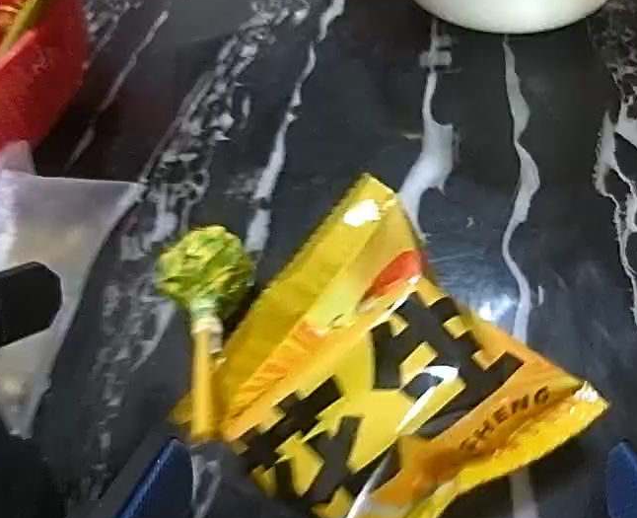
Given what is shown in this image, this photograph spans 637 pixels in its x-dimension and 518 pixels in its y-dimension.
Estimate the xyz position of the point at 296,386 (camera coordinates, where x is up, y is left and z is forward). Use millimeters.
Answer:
(-26, 5, 124)

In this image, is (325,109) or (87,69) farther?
(87,69)

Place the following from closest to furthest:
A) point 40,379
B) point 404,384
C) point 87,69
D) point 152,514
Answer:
point 152,514 < point 404,384 < point 40,379 < point 87,69

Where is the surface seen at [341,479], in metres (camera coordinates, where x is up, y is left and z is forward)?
(-0.044, -0.004, 0.116)

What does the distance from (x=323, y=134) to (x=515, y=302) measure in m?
0.10

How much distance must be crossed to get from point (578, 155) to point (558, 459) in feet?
0.33

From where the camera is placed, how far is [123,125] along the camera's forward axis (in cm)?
25.3

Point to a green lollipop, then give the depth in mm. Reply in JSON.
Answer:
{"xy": [206, 281], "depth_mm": 162}

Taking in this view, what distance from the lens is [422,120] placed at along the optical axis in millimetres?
207

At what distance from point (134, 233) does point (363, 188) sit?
0.10 meters

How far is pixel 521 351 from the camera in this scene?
0.418ft

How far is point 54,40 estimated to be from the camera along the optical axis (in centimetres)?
22.8

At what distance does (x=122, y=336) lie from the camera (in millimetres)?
186

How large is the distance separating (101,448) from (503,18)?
0.666 feet

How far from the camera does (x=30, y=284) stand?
0.486 feet

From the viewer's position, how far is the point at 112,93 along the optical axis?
27.3cm

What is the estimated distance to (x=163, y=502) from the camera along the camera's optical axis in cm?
10.2

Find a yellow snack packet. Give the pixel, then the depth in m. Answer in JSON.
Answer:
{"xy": [403, 390], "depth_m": 0.118}

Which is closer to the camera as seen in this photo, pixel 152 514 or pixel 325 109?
pixel 152 514
